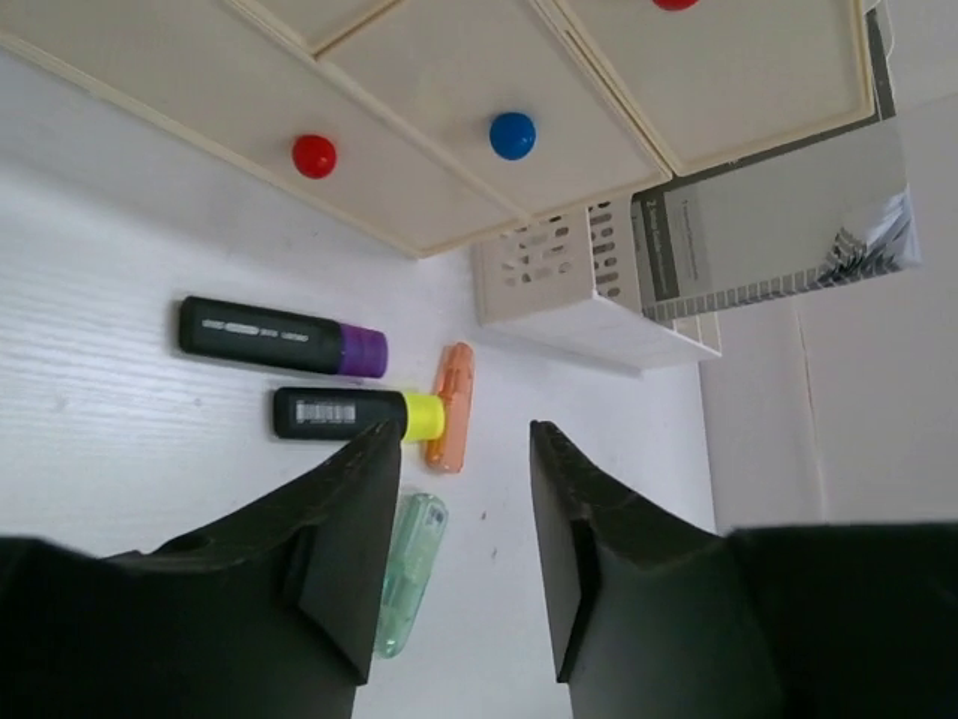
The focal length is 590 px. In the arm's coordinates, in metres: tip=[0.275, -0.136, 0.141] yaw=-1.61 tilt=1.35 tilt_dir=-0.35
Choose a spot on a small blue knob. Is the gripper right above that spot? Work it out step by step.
Small blue knob: pixel (514, 128)
Going straight down, the gripper lands at: (181, 473)
Error right in the picture ≈ 0.050 m
Error up in the picture ≈ 0.132 m
Picture right, in the arm's axes = (cos(yaw), sin(yaw)) = (cos(-1.61), sin(-1.61)) = (-0.039, -0.999)
Picture up, in the arm's axes = (-sin(yaw), cos(yaw)) = (0.999, -0.039)
Move = error right * picture right + error up * picture up = 0.050 * (-0.039, -0.999) + 0.132 * (0.999, -0.039) = (0.130, -0.055) m
Goal = tip + move = (0.275, -0.136) + (0.130, -0.055) = (0.405, -0.191) m
Distance to move = sqrt(0.130^2 + (-0.055)^2) = 0.141 m
Lined up (within 0.02 m)? 0.141 >= 0.02, so no
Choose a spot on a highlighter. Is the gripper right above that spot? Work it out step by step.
Highlighter: pixel (307, 412)
Going straight down, the gripper lands at: (181, 473)
Error right in the picture ≈ 0.048 m
Error up in the picture ≈ 0.031 m
Picture right, in the arm's axes = (cos(yaw), sin(yaw)) = (cos(-1.61), sin(-1.61)) = (-0.039, -0.999)
Picture up, in the arm's axes = (-sin(yaw), cos(yaw)) = (0.999, -0.039)
Move = error right * picture right + error up * picture up = 0.048 * (-0.039, -0.999) + 0.031 * (0.999, -0.039) = (0.029, -0.049) m
Goal = tip + move = (0.275, -0.136) + (0.029, -0.049) = (0.304, -0.185) m
Distance to move = sqrt(0.029^2 + (-0.049)^2) = 0.057 m
Lined up (within 0.02 m)? 0.057 >= 0.02, so no
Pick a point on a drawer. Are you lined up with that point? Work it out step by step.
Drawer: pixel (440, 66)
Going straight down, the gripper lands at: (181, 473)
Error right in the picture ≈ 0.012 m
Error up in the picture ≈ 0.137 m
Picture right, in the arm's axes = (cos(yaw), sin(yaw)) = (cos(-1.61), sin(-1.61)) = (-0.039, -0.999)
Picture up, in the arm's axes = (-sin(yaw), cos(yaw)) = (0.999, -0.039)
Move = error right * picture right + error up * picture up = 0.012 * (-0.039, -0.999) + 0.137 * (0.999, -0.039) = (0.136, -0.017) m
Goal = tip + move = (0.275, -0.136) + (0.136, -0.017) = (0.411, -0.153) m
Distance to move = sqrt(0.136^2 + (-0.017)^2) = 0.137 m
Lined up (within 0.02 m)? 0.137 >= 0.02, so no
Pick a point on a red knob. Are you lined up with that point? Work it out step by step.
Red knob: pixel (315, 153)
Going straight down, the gripper lands at: (181, 473)
Error right in the picture ≈ 0.013 m
Error up in the picture ≈ 0.134 m
Picture right, in the arm's axes = (cos(yaw), sin(yaw)) = (cos(-1.61), sin(-1.61)) = (-0.039, -0.999)
Picture up, in the arm's axes = (-sin(yaw), cos(yaw)) = (0.999, -0.039)
Move = error right * picture right + error up * picture up = 0.013 * (-0.039, -0.999) + 0.134 * (0.999, -0.039) = (0.133, -0.018) m
Goal = tip + move = (0.275, -0.136) + (0.133, -0.018) = (0.408, -0.154) m
Distance to move = sqrt(0.133^2 + (-0.018)^2) = 0.134 m
Lined up (within 0.02 m)? 0.134 >= 0.02, so no
